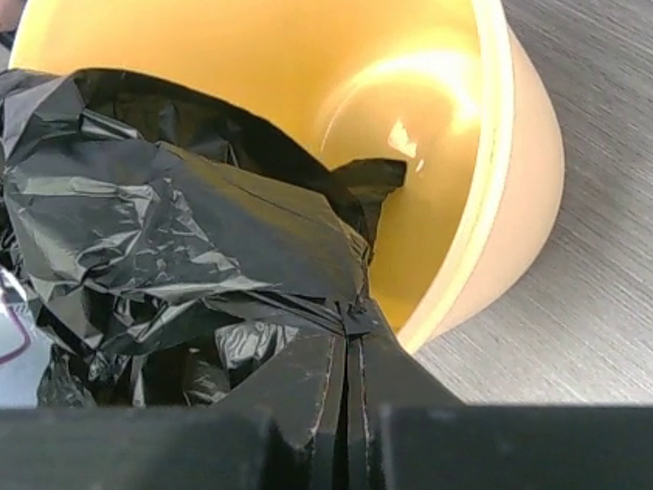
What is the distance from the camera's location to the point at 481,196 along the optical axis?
0.610ft

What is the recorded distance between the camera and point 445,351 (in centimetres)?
44.0

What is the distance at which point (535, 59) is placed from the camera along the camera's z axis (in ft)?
1.33

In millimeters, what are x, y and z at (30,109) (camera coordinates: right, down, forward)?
(-92, -42, 192)

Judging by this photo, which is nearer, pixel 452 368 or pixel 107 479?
pixel 107 479

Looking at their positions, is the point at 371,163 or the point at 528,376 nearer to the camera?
the point at 528,376

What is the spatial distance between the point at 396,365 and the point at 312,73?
1.234ft

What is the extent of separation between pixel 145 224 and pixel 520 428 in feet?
0.48

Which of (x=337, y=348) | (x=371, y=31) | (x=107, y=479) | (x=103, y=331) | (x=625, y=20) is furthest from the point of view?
(x=371, y=31)

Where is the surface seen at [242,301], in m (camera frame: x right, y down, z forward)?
(-0.020, 0.014, 0.147)

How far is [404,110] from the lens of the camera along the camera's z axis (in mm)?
454

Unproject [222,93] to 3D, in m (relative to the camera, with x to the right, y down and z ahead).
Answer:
(-0.066, -0.097, 0.390)

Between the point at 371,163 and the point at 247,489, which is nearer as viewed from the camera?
the point at 247,489

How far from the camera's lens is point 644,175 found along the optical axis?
0.37 metres

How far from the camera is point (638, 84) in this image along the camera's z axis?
372 mm

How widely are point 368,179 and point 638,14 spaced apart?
0.681 feet

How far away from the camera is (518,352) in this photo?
0.41m

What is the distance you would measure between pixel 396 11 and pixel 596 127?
0.15 meters

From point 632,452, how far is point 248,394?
0.197 ft

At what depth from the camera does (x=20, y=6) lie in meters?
0.67

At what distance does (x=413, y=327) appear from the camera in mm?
200

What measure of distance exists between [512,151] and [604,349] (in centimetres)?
24.3

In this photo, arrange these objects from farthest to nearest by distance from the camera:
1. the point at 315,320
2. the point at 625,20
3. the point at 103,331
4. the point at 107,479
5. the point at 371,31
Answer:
the point at 371,31, the point at 625,20, the point at 103,331, the point at 315,320, the point at 107,479
